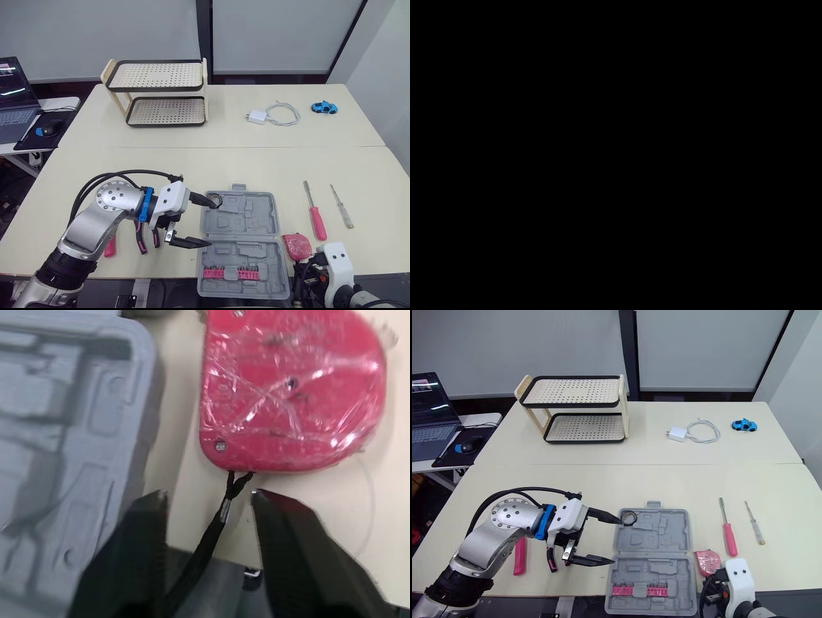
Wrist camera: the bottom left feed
Input: How far away does the pink plastic tape measure near (290, 381) sit from the point where this was shot, in centimetres? Reply in plain English.
Output: Looking through the camera, the pink plastic tape measure near (290, 381) is about 11.4 centimetres away.
Input: Estimate how far the pink plastic tape measure near (290, 381) lies from the thin black strap near (205, 535) in the physical scene. Use centimetres. Reply in plain English.
Output: In the real scene, the thin black strap near (205, 535) and the pink plastic tape measure near (290, 381) are separated by 6.2 centimetres, point to point.
Input: If I drew a straight line from the point at (237, 432) to the point at (52, 400), how long would it be, in centimetres? Reply in plain English.
Output: The distance of the point at (237, 432) from the point at (52, 400) is about 7.4 centimetres.
Input: please estimate depth for the thin black strap near (205, 535)
Use centimetres. Reply in plain English.
Output: The z-distance from the camera to the thin black strap near (205, 535) is 12.4 centimetres.
Input: What depth would a depth sensor at the camera report for the point at (127, 337), in centimetres? Reply in plain English.
Output: Looking through the camera, the point at (127, 337) is about 11.8 centimetres away.
